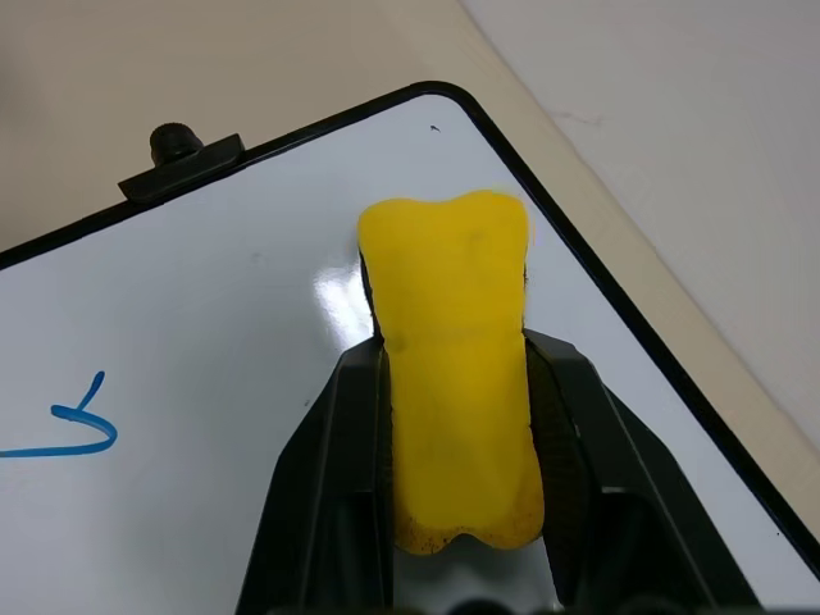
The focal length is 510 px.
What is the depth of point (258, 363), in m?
0.115
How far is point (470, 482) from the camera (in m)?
0.083
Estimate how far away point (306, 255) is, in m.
0.123
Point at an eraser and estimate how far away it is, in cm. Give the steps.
Position in the image: (456, 370)
Edges: (441, 201), (462, 534)
Span in the image = √((462 - 441)² + (534 - 201)²) = 334 px
Real span ≈ 6.3 cm
Depth = focal length · real span / span in the image = 510 · 6.3 / 334 = 9.6 cm
